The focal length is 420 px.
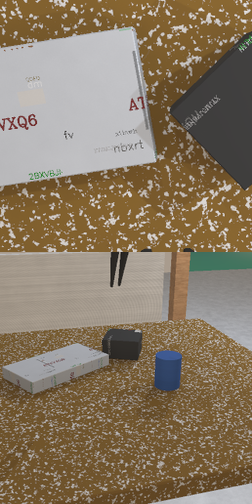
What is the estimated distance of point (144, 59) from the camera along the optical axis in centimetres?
31.9

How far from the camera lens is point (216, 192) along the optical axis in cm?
32.7

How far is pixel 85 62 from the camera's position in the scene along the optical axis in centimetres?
30.1

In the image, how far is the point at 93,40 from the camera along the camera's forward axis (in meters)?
0.298
